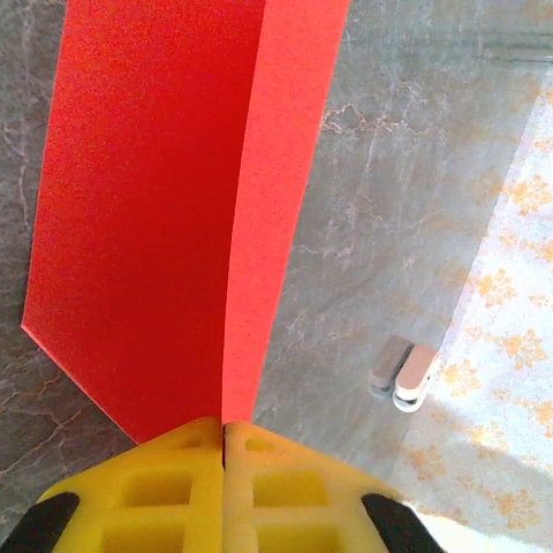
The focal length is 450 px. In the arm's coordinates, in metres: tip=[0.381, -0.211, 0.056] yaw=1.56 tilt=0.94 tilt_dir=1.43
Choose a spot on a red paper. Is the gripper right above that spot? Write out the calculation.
Red paper: pixel (158, 133)
Going straight down, the gripper lands at: (136, 386)
Error right in the picture ≈ 0.016 m
Error up in the picture ≈ 0.055 m
Picture right, in the arm's axes = (cos(yaw), sin(yaw)) = (cos(1.56), sin(1.56)) = (0.011, 1.000)
Picture up, in the arm's axes = (-sin(yaw), cos(yaw)) = (-1.000, 0.011)
Move = error right × picture right + error up × picture up = 0.016 × (0.011, 1.000) + 0.055 × (-1.000, 0.011) = (-0.055, 0.017) m
New position = tip + move = (0.381, -0.211) + (-0.055, 0.017) = (0.326, -0.194) m
Distance to move = √((-0.055)² + 0.017²) = 0.058 m
Lined up (within 0.02 m)? 0.058 ≥ 0.02, so no
